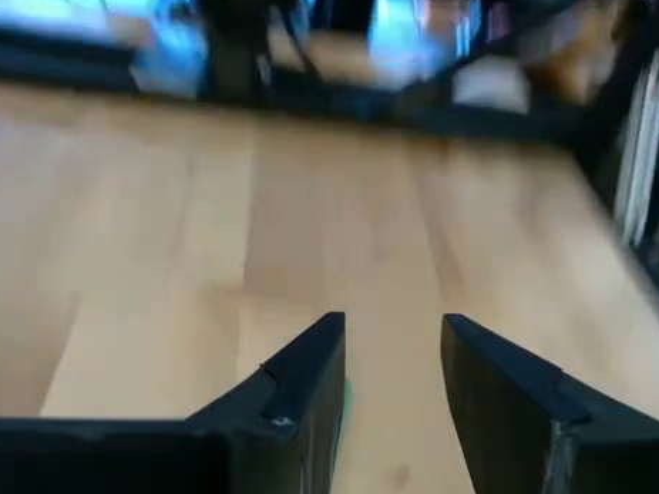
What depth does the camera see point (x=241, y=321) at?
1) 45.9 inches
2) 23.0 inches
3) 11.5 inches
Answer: 3
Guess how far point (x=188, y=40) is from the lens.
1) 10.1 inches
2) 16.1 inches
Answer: 2
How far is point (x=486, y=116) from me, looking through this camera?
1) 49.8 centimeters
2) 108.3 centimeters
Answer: 1
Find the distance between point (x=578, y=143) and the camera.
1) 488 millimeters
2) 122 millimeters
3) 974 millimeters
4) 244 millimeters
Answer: 1
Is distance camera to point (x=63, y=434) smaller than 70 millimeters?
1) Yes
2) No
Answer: 1
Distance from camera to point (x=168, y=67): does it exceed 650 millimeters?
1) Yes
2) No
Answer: 2
